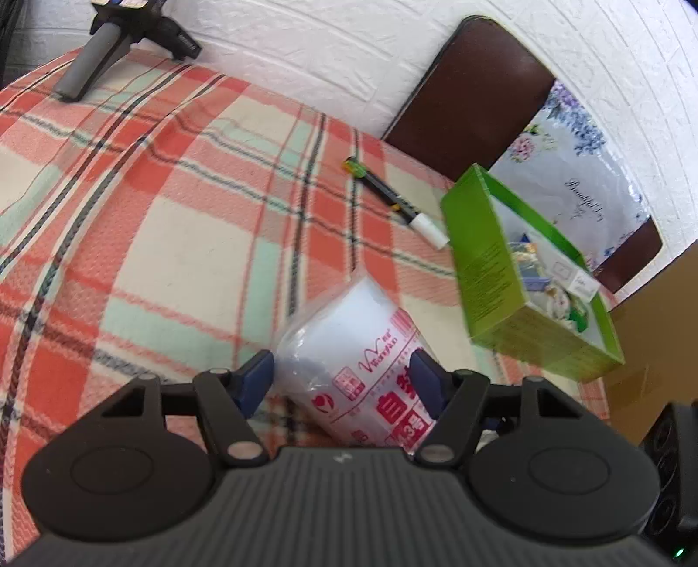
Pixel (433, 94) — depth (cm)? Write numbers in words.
Thirty-nine centimetres
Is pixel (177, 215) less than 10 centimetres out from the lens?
No
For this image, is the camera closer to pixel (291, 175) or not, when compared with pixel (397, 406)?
No
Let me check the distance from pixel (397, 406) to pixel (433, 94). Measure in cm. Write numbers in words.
Forty-two centimetres
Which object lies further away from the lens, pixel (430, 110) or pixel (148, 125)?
Pixel (430, 110)
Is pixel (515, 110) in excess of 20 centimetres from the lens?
Yes
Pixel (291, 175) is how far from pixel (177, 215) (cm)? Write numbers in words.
Twelve centimetres
